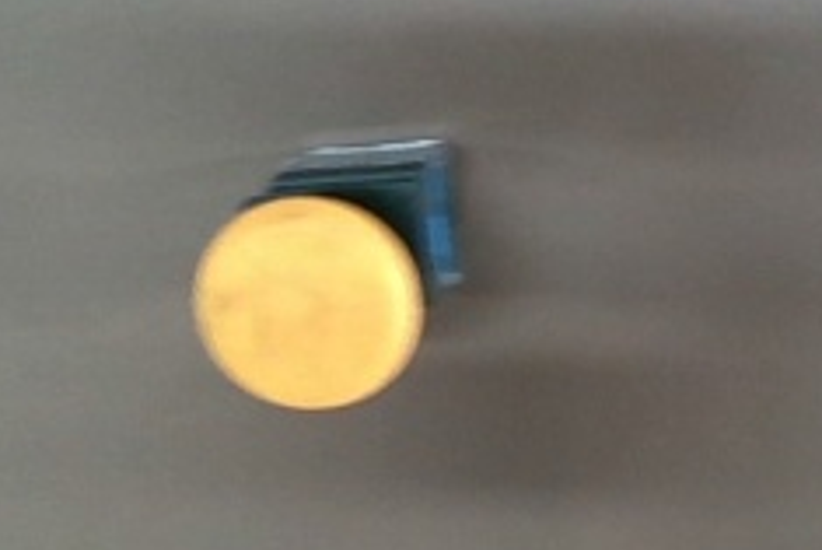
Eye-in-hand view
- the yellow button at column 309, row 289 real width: 1.6 in
